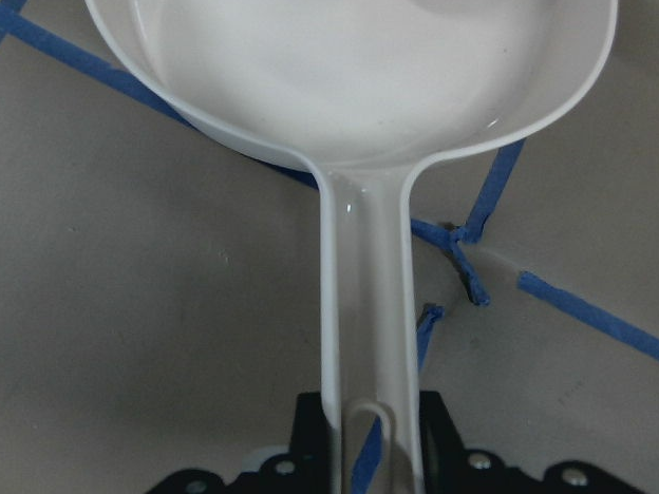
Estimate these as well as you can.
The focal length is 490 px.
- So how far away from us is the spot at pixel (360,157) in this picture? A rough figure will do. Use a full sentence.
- Relative to the camera, the spot at pixel (360,157) sits at a depth of 230 millimeters.
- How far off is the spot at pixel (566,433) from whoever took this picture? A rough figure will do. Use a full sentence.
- The distance from the camera to the spot at pixel (566,433) is 229 millimeters.
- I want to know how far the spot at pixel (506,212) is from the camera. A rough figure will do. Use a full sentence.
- The scene depth at the spot at pixel (506,212) is 238 millimeters.
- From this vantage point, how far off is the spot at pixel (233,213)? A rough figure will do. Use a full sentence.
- The depth of the spot at pixel (233,213) is 225 millimeters.
